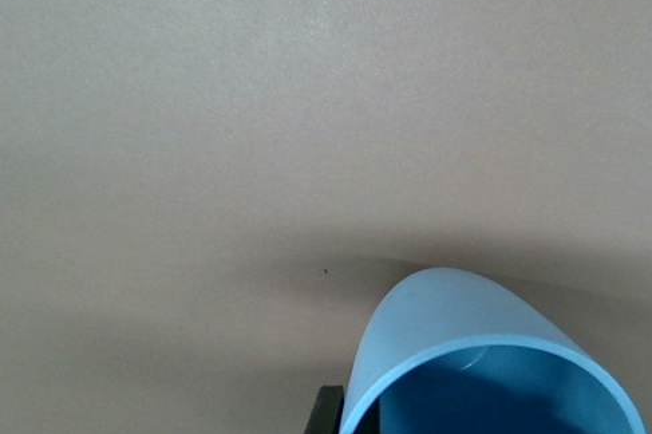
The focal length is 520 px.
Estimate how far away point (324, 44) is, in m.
0.218
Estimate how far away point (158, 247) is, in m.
0.233
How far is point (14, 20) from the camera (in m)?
0.217
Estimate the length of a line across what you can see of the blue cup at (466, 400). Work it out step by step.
True span ~ 7.1 cm
Edges: (347, 399), (632, 403)
Span in pixels = sqrt((632 - 347)**2 + (403 - 399)**2) = 285 px
